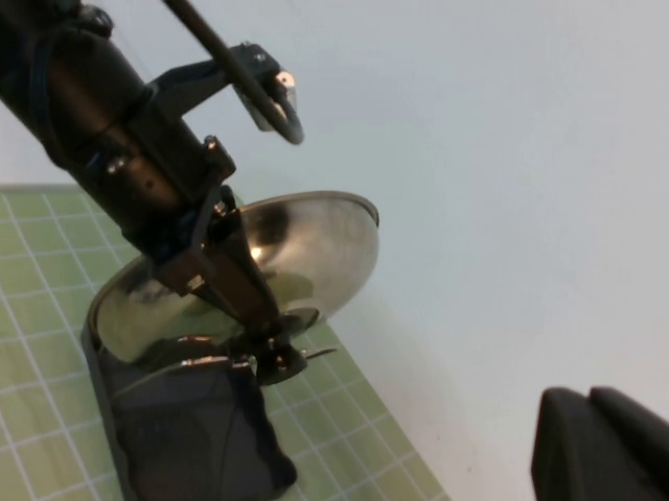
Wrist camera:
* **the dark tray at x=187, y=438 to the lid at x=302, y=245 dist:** 9.3 inches
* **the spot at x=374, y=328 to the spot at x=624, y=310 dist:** 10.6 inches
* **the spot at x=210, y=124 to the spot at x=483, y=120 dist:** 17.3 inches
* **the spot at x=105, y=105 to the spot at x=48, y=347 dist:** 12.7 inches
